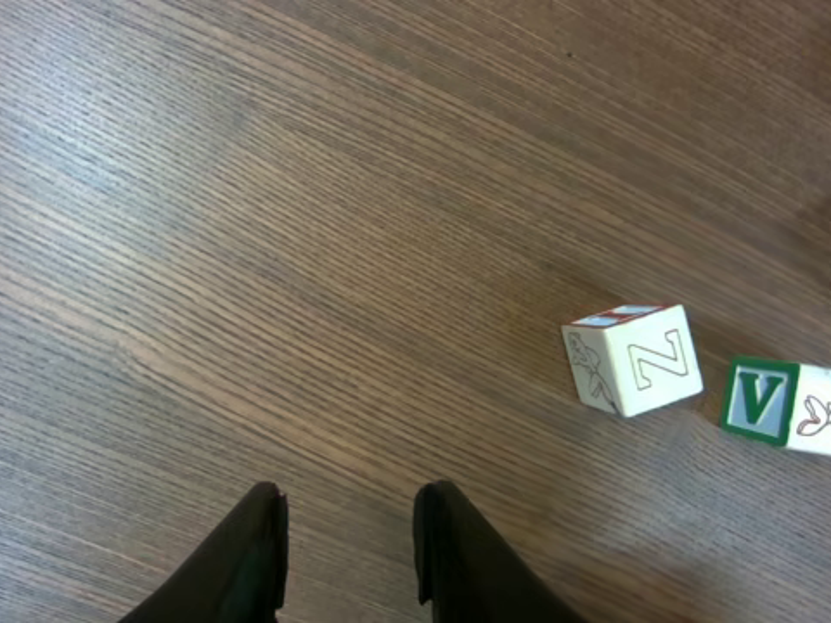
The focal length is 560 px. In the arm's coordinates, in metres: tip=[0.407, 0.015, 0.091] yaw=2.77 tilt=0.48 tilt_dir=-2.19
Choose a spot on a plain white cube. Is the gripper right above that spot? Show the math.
Plain white cube: pixel (629, 345)
Spot straight below the gripper: (319, 410)
Error right in the image ≈ 0.098 m
Error up in the image ≈ 0.024 m
Image right, in the arm's axes = (cos(yaw), sin(yaw)) = (cos(2.77), sin(2.77)) = (-0.932, 0.363)
Image up, in the arm's axes = (-sin(yaw), cos(yaw)) = (-0.363, -0.932)
Move = error right · image right + error up · image up = 0.098 · (-0.932, 0.363) + 0.024 · (-0.363, -0.932) = (-0.100, 0.013) m
New position = tip + move = (0.407, 0.015) + (-0.100, 0.013) = (0.307, 0.028) m
Distance to move = √((-0.100)² + 0.013²) = 0.101 m
Lined up (within 0.02 m)? 0.101 ≥ 0.02, so no
